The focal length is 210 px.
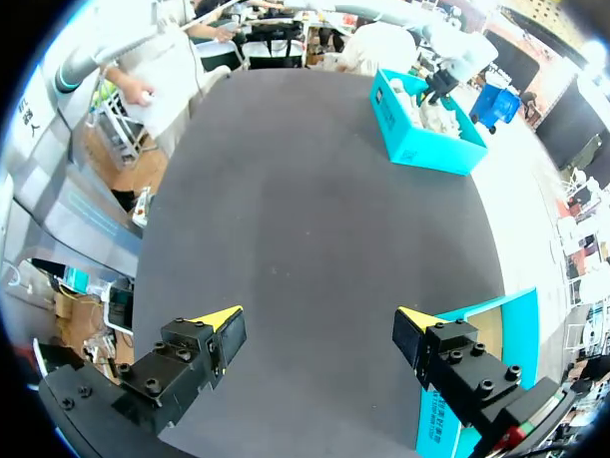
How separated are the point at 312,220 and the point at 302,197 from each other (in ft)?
0.204

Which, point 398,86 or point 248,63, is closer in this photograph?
point 398,86

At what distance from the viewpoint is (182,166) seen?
50.6 cm

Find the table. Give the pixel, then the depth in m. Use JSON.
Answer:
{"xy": [316, 189], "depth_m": 0.480}

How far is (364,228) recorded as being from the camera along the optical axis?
44.5 cm

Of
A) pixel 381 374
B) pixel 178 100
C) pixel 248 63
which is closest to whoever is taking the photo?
pixel 381 374

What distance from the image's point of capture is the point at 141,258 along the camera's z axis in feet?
1.297

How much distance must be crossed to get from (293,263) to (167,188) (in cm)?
40.1

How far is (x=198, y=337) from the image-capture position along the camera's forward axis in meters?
0.063

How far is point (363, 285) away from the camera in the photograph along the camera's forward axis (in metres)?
0.394

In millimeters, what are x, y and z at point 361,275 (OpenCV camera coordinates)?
(113, 94, 402)

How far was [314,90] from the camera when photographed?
2.191ft

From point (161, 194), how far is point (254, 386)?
1.680ft

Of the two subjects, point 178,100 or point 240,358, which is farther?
point 178,100

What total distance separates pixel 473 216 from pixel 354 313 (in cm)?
46.3

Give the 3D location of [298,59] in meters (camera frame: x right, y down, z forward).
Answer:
(-0.078, -1.219, 1.149)

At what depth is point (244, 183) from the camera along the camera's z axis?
482 mm

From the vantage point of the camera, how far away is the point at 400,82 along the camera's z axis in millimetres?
525
